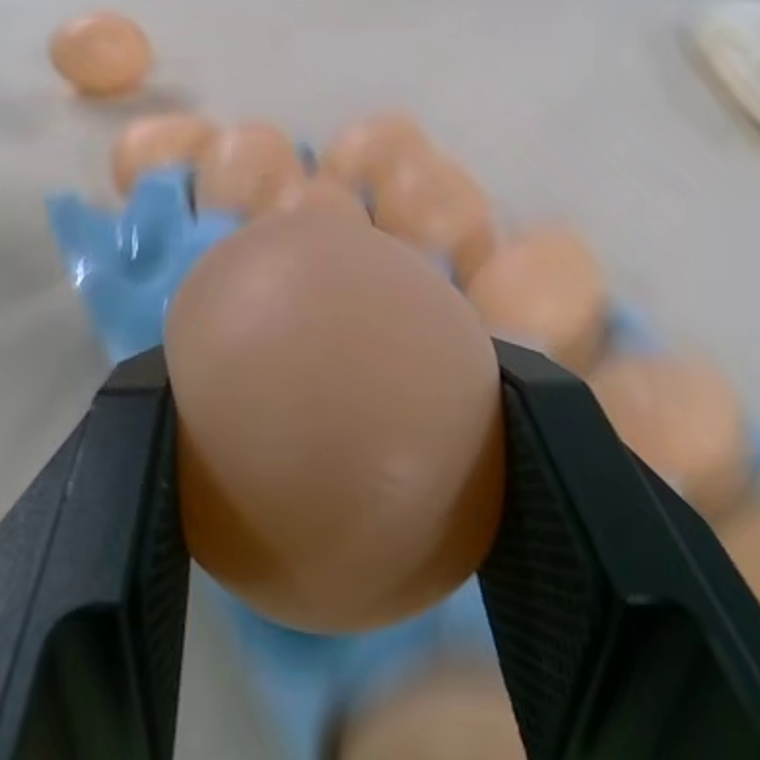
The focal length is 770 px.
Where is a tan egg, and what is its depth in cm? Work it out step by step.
Location: (671, 405)
Edges: (623, 358), (749, 484)
Span in pixels = sqrt((749 - 623)**2 + (484 - 358)**2) = 178 px
Real span ~ 4.2 cm
Depth = focal length * real span / span in pixels = 770 * 4.2 / 178 = 18.2 cm
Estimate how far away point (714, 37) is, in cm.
46.2
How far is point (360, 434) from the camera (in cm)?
7.1
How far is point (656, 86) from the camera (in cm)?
43.1
